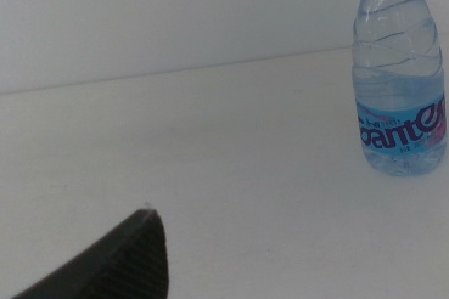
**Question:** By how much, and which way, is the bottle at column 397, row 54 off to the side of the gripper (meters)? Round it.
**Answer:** 0.06 right

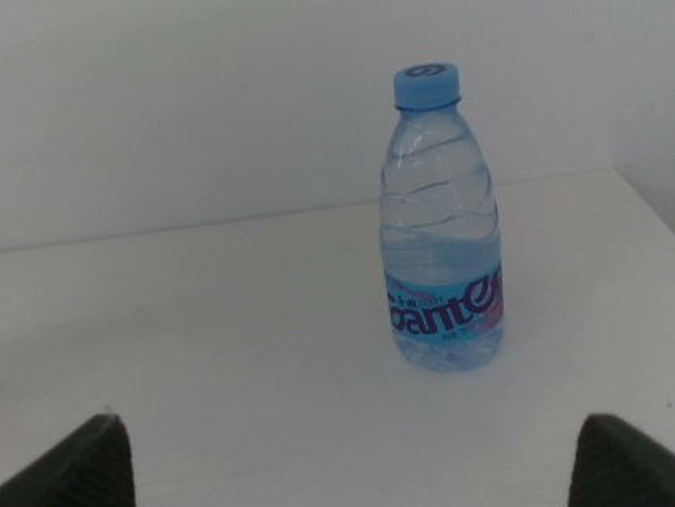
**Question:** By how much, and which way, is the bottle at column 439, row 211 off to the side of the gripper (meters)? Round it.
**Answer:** 0.06 right

